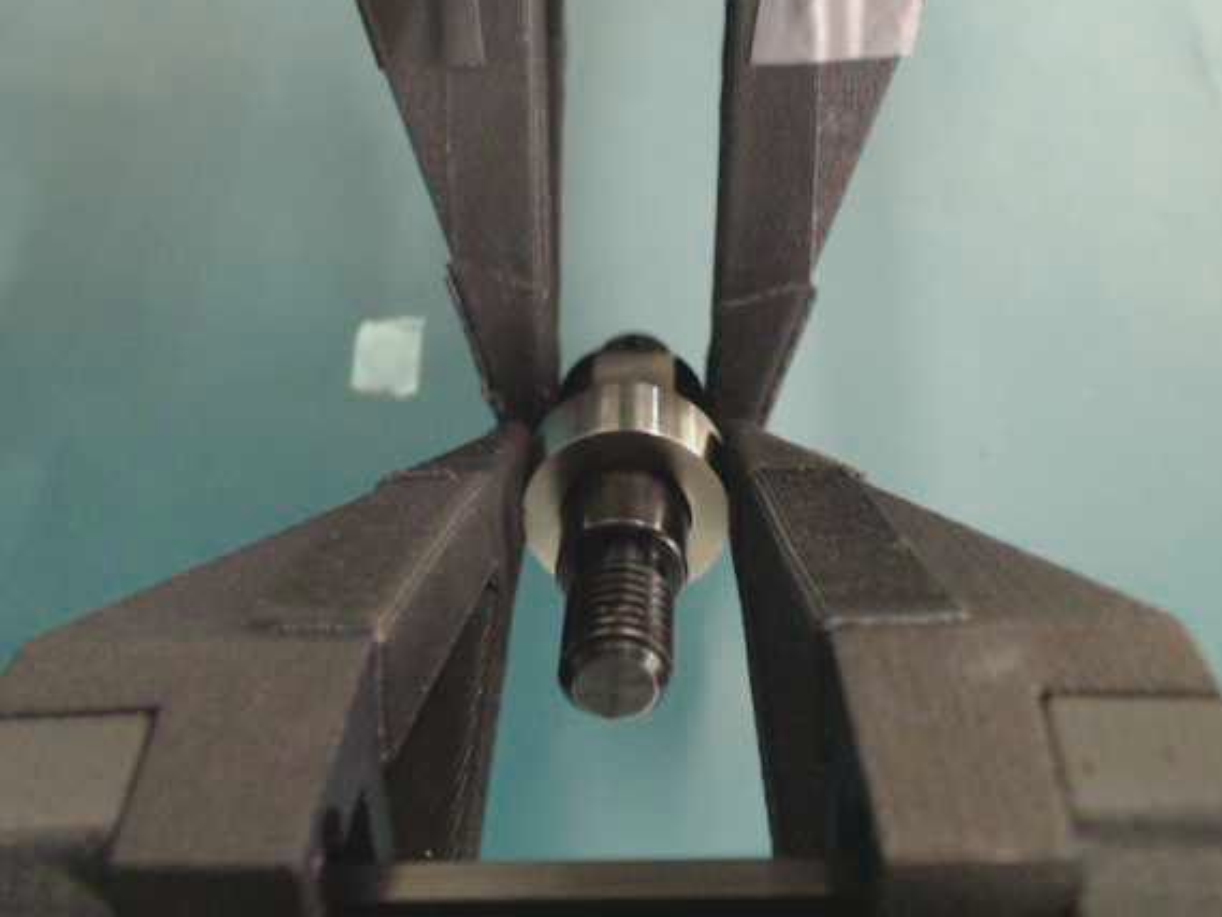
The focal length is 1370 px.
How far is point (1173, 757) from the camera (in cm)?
7.1
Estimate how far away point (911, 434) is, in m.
0.216
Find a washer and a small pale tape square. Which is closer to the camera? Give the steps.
Washer: pixel (621, 452), depth ~ 15.1 cm
Small pale tape square: pixel (387, 355), depth ~ 20.5 cm
Compare the depths: 15.1 < 20.5
Closer to the camera: washer
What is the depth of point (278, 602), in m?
0.089
